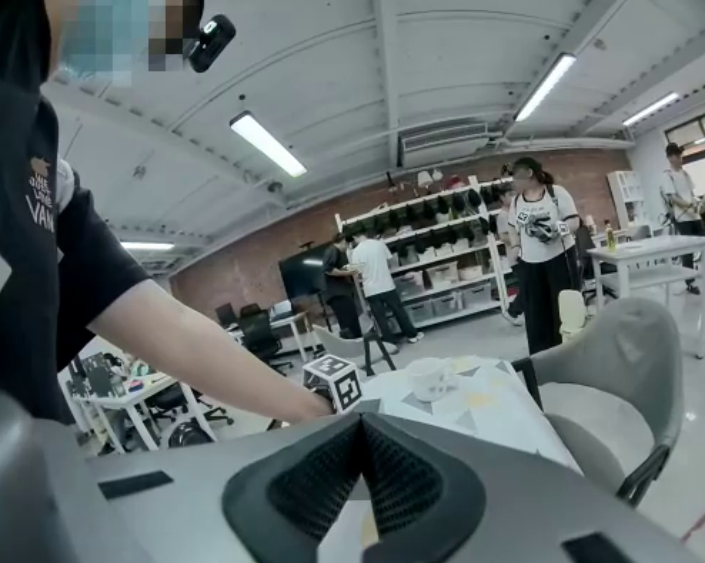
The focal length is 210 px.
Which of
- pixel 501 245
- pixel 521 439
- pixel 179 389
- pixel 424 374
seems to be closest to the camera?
pixel 521 439

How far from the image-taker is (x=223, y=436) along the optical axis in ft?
5.373

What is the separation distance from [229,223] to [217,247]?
55.3 cm

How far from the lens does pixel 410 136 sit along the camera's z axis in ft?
8.866

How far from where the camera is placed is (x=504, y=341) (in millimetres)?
1970

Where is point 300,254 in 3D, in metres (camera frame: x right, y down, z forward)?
(-0.857, -0.454, 3.518)

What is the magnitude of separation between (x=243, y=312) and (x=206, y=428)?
211.6cm

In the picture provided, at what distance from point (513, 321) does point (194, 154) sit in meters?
4.183

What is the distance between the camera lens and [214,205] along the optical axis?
127.10 inches

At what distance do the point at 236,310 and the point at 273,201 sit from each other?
2.245 metres

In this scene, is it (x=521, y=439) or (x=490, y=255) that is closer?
(x=521, y=439)

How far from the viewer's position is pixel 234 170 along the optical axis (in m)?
2.512

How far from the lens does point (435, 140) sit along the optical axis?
107.04 inches

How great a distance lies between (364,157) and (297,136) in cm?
126.4

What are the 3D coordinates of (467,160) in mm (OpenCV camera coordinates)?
(1905, -2103, 3175)

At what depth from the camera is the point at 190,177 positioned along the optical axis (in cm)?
232.3

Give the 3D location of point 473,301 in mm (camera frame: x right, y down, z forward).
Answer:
(1754, 263, 2856)

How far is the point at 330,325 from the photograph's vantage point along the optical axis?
3.600 metres

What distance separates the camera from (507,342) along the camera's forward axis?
191.6 cm

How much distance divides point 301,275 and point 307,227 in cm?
88.7

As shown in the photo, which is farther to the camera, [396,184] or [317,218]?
[317,218]

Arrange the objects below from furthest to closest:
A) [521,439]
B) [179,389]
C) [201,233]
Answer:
[201,233] > [179,389] > [521,439]
